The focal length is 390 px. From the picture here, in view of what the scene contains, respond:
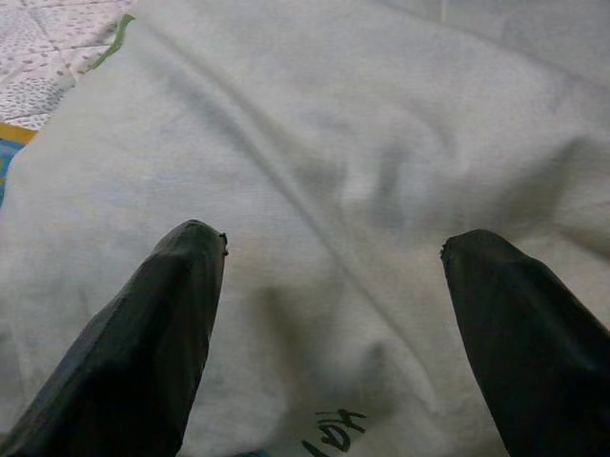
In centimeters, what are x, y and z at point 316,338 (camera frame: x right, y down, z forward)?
(0.4, 3.3, 11.7)

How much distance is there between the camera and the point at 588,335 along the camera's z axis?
0.197 ft

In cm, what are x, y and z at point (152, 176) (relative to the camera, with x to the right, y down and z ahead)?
(-5.1, -1.7, 13.3)

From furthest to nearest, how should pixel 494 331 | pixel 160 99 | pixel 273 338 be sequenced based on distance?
pixel 160 99, pixel 273 338, pixel 494 331

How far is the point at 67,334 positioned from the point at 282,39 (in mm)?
137

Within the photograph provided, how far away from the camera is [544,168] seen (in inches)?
3.71

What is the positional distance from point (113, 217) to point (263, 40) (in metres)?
0.08

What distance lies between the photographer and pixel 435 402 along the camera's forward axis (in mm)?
105

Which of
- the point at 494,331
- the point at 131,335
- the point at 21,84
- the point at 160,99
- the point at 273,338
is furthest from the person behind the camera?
the point at 21,84

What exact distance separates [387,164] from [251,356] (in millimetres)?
74

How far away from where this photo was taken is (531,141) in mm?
96

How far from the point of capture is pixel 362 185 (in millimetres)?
108

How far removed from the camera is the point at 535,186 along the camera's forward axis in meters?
0.09

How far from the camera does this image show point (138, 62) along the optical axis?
0.534 feet

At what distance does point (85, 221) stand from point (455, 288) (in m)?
0.12

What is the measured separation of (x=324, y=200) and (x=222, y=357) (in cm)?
6.3

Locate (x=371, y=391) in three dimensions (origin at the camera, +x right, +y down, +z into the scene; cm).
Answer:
(2.0, 4.9, 11.6)

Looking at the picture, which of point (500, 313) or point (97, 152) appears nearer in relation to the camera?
point (500, 313)

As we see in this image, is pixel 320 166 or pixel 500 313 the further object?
pixel 320 166

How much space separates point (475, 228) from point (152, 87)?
12.6 centimetres

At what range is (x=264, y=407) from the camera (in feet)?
0.44

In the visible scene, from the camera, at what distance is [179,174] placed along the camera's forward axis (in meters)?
0.13

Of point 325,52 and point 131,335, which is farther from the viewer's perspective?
point 325,52
